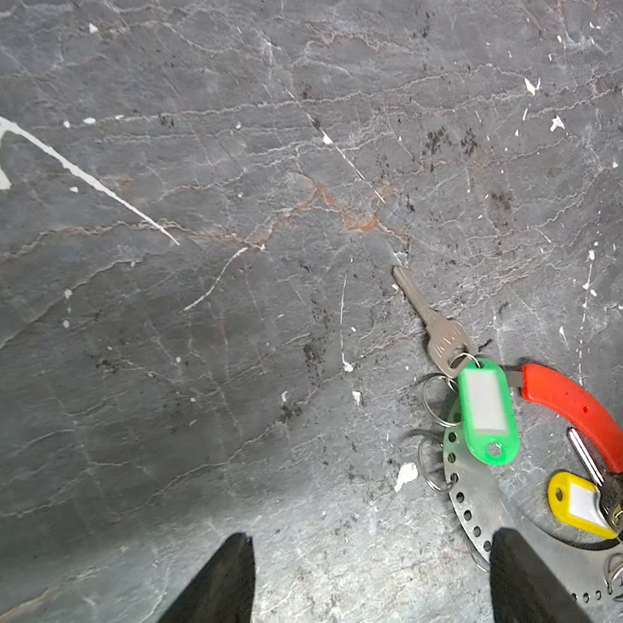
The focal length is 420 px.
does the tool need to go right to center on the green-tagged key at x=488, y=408 yes
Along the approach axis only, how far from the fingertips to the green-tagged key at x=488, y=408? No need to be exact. 8 cm
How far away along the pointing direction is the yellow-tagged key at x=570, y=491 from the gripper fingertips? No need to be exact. 9 cm
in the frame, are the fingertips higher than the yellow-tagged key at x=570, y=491 no
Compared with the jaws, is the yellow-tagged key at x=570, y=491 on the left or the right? right
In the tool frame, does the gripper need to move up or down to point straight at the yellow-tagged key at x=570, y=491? down
